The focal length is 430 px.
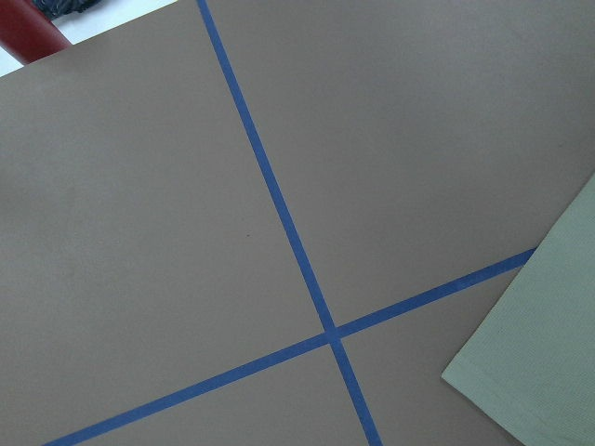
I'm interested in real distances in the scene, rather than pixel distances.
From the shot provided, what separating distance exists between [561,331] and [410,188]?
173mm

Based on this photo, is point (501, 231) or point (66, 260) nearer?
point (501, 231)

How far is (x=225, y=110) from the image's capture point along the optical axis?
441 mm

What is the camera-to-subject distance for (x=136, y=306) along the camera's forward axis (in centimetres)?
40.1

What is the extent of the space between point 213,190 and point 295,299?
13.2 centimetres

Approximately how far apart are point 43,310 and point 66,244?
0.07m

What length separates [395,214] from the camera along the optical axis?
0.40 metres

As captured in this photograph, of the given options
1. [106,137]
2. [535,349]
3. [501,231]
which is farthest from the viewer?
[106,137]

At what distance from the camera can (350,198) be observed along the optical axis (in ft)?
1.32

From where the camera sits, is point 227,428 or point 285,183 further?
point 285,183

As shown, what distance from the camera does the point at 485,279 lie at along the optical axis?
0.37m

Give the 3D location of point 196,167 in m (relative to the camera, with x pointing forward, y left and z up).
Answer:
(0.429, 0.100, 0.057)

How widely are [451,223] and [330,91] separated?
0.573 feet

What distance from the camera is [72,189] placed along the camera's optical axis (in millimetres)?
439

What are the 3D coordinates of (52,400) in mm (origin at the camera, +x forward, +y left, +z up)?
(389, 222, -159)

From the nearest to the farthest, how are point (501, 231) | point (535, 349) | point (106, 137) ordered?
point (535, 349), point (501, 231), point (106, 137)

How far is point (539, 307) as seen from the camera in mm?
362

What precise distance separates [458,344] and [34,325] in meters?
0.39

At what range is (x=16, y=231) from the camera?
434 millimetres

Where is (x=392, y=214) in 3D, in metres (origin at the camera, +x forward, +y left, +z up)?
(0.395, -0.087, 0.010)

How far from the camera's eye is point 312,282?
15.29 inches

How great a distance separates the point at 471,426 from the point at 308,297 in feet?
0.55

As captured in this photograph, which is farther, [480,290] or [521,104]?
[521,104]
